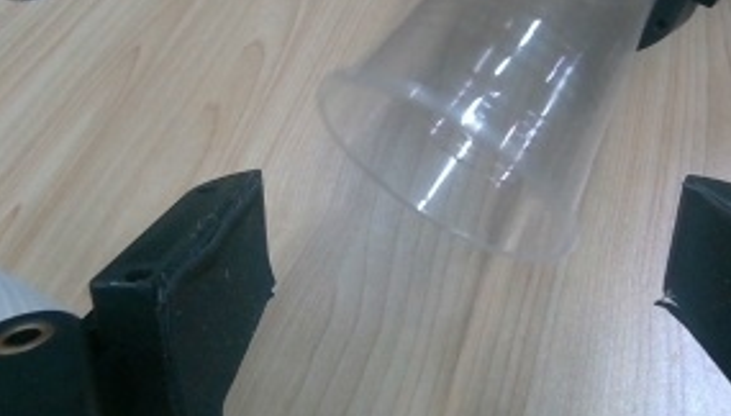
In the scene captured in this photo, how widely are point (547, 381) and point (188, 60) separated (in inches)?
8.93

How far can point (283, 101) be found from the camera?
0.860 feet

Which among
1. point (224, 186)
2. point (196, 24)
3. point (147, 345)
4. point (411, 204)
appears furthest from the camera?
point (196, 24)

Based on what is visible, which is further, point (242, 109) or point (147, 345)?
point (242, 109)

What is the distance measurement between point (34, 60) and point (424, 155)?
0.22 meters

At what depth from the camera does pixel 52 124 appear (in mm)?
284

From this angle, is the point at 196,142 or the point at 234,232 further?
the point at 196,142

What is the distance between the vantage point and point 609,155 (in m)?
0.21

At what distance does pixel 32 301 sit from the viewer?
0.405 ft

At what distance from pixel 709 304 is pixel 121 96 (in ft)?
0.90

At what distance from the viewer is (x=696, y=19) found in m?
0.24

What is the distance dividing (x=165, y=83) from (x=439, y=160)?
5.77 inches

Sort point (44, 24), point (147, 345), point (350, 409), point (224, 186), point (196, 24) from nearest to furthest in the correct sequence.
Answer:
point (147, 345)
point (224, 186)
point (350, 409)
point (196, 24)
point (44, 24)

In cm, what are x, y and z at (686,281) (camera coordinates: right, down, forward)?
(5.4, 1.2, 8.9)

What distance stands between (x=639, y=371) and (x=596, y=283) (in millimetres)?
32

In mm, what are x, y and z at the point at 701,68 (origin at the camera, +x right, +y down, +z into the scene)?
(145, -60, 226)

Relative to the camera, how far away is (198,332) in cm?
7.6

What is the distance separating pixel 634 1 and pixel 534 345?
0.12 m

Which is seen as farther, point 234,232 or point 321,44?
point 321,44

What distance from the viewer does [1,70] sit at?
0.31 m

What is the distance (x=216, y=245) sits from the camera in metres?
0.08

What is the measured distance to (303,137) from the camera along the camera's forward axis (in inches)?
9.81

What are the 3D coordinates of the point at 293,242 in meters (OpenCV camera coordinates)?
(-0.028, 0.013, 0.223)
